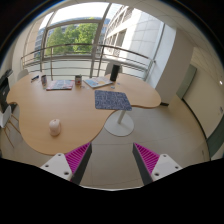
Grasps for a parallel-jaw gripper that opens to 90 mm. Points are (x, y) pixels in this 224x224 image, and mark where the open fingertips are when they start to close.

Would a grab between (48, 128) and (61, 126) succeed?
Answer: Yes

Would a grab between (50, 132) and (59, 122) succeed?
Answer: No

